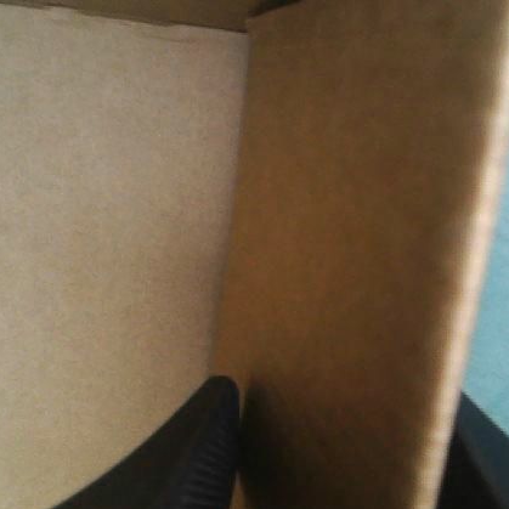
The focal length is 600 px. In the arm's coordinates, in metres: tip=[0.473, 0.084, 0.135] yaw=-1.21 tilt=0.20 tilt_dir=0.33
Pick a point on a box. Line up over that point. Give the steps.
Box: pixel (194, 188)
Spot straight below the gripper: (331, 421)
Error right in the image ~ -0.034 m
Error up in the image ~ 0.045 m
Image right, in the arm's axes = (cos(yaw), sin(yaw)) = (cos(-1.21), sin(-1.21)) = (0.353, -0.936)
Image up, in the arm's axes = (-sin(yaw), cos(yaw)) = (0.936, 0.353)
Move = error right * image right + error up * image up = -0.034 * (0.353, -0.936) + 0.045 * (0.936, 0.353) = (0.030, 0.048) m
Target = tip + move = (0.473, 0.084) + (0.030, 0.048) = (0.503, 0.132) m
Length of the move = sqrt(0.030**2 + 0.048**2) = 0.057 m
Lined up already (within 0.02 m)? 0.057 >= 0.02, so no
